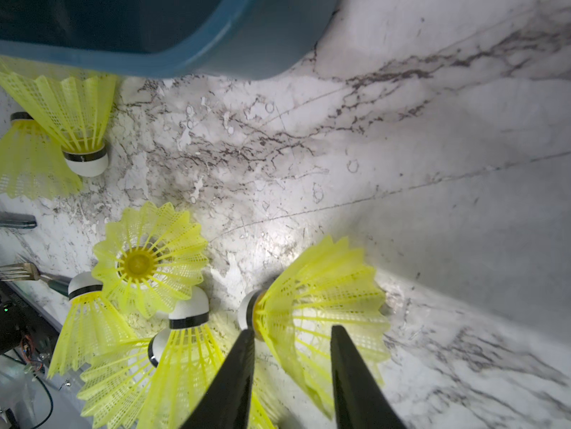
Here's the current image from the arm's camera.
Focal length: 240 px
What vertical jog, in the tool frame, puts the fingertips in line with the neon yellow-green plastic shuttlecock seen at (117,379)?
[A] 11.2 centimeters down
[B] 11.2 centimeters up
[A]

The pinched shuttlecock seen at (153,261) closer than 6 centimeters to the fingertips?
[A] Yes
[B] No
[B]

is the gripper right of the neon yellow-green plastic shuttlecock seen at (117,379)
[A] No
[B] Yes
[B]

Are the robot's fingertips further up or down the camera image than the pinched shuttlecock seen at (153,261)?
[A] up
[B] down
[B]

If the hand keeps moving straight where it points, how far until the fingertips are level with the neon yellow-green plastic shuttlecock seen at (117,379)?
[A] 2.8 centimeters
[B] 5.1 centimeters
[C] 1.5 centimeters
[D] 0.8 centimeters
[B]

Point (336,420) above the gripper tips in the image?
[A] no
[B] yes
[A]

